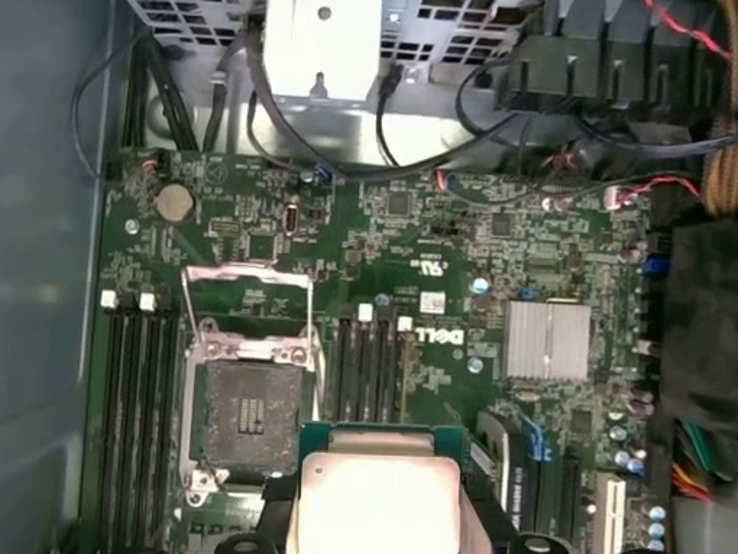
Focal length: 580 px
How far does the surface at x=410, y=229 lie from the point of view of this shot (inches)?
12.6 inches
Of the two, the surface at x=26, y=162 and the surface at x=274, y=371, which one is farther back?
the surface at x=274, y=371
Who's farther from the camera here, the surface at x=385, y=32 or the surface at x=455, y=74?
the surface at x=455, y=74
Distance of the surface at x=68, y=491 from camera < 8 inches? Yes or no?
no
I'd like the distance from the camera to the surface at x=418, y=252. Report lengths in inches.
12.6 inches
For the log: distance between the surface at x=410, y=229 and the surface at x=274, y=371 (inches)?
4.2 inches
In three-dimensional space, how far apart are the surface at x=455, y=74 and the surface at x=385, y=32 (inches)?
2.4 inches
